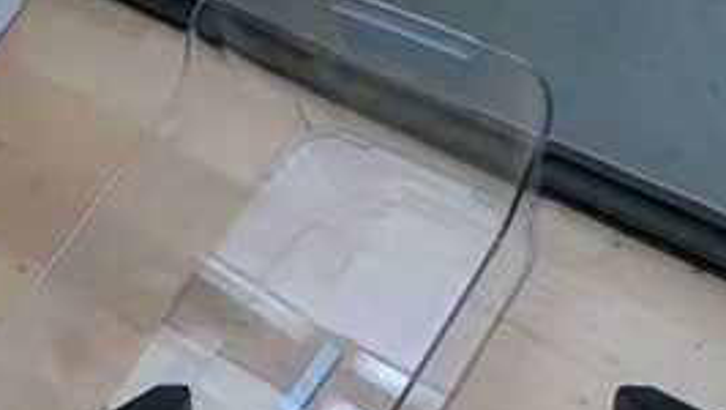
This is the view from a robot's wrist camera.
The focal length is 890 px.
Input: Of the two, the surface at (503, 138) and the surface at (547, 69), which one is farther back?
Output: The surface at (547, 69), by depth.
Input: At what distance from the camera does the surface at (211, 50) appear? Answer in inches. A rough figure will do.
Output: Approximately 21 inches.
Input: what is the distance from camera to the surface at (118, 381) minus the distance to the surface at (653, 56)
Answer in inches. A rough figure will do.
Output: -39 inches, approximately.
